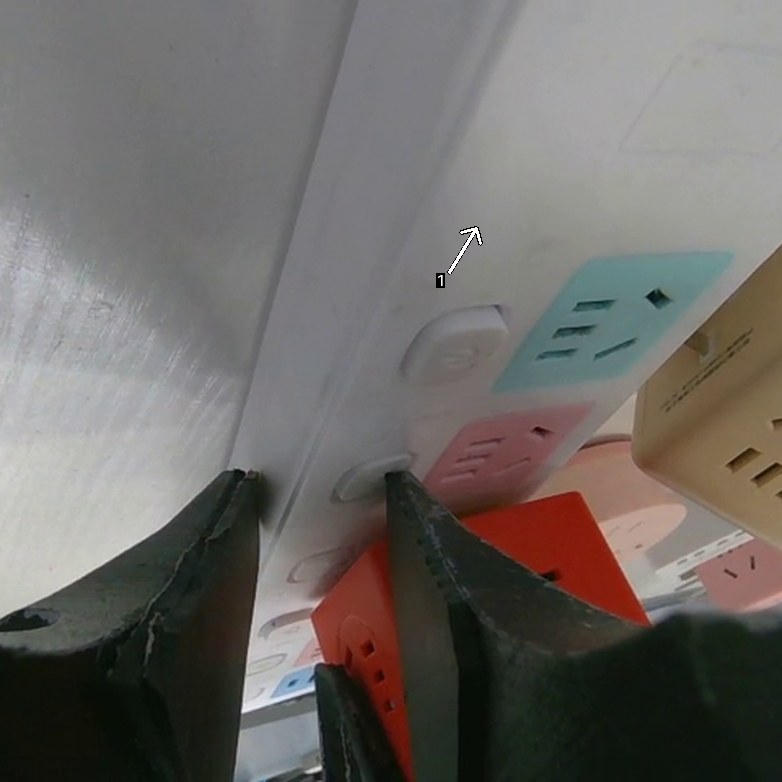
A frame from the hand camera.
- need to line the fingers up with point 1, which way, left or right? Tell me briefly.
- The answer is right.
